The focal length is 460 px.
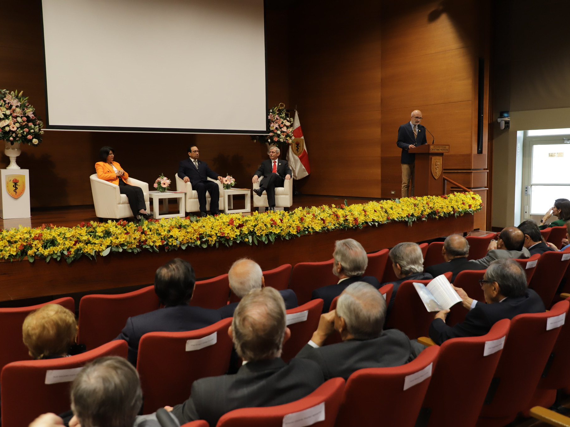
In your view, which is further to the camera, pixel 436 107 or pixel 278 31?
pixel 278 31

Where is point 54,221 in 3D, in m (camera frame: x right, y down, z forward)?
(-2.81, 0.09, 5.62)

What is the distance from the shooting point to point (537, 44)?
318 inches

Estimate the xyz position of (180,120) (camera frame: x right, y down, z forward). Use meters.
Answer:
(-1.57, -1.40, 6.95)

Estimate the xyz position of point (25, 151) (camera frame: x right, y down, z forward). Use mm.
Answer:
(-4050, -973, 7213)

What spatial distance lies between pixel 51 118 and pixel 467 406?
235 inches

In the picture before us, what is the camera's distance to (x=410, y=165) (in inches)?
275

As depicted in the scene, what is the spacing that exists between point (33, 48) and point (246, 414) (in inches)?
308

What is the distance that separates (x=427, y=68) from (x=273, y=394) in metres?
7.98

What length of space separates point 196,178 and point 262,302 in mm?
5088

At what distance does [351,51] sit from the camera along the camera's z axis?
934 cm

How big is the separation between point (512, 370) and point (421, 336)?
673 mm

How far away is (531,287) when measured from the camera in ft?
10.9

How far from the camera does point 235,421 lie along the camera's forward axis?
44.6 inches

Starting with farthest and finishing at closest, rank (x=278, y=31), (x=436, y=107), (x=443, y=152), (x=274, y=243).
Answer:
(x=278, y=31) > (x=436, y=107) > (x=443, y=152) > (x=274, y=243)

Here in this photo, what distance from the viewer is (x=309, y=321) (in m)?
2.13

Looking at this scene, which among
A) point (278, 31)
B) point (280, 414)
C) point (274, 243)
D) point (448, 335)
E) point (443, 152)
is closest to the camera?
point (280, 414)

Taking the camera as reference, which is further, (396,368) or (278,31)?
(278,31)

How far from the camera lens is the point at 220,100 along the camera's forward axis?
23.8 ft

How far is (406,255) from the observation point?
272cm

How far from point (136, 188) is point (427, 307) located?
169 inches

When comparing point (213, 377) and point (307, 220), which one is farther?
point (307, 220)

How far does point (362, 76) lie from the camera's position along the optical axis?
364 inches
